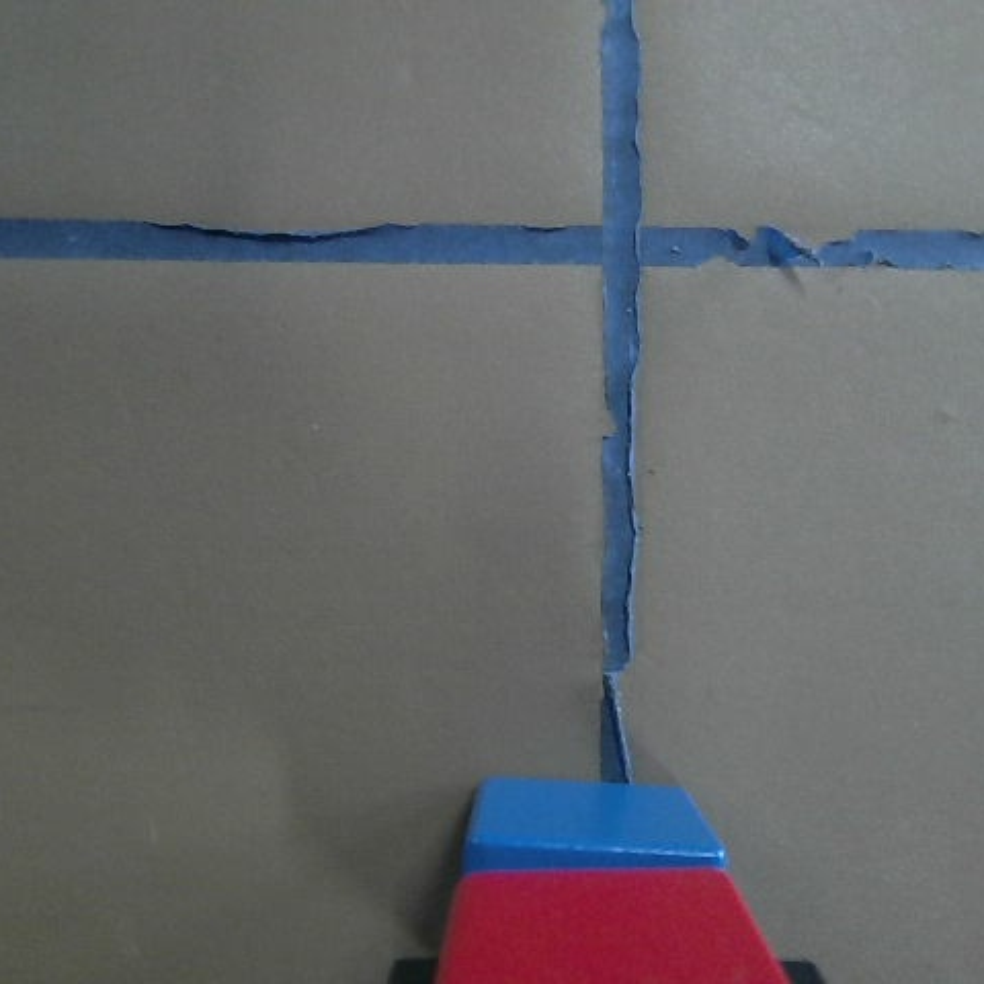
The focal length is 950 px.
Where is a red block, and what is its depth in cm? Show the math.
Pixel: (663, 923)
Opposite edges: (449, 926), (757, 926)
Size in the image = 757 - 449 = 308 px
Real size: about 5.1 cm
Depth = focal length * real size / size in the image = 950 * 5.1 / 308 = 15.7 cm
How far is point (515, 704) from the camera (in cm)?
23.2
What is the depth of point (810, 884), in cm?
23.1
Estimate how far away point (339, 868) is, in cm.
22.9
